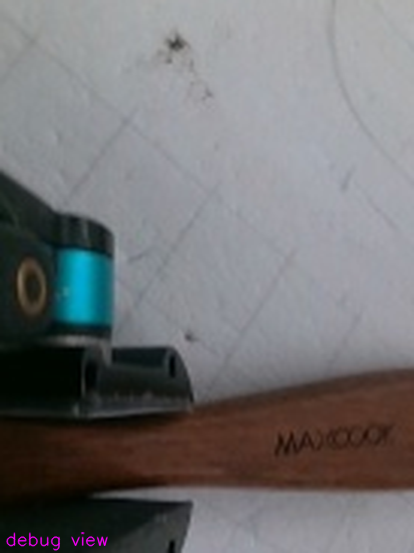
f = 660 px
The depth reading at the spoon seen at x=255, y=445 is 3.8 inches.
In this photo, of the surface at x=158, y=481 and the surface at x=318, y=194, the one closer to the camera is the surface at x=158, y=481.
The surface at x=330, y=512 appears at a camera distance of 5.0 inches.
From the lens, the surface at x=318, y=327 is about 5.2 inches away.
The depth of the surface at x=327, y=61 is 5.6 inches.
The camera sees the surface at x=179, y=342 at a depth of 4.6 inches.
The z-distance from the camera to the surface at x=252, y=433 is 3.8 inches.
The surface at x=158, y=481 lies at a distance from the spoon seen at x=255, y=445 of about 0.6 inches.
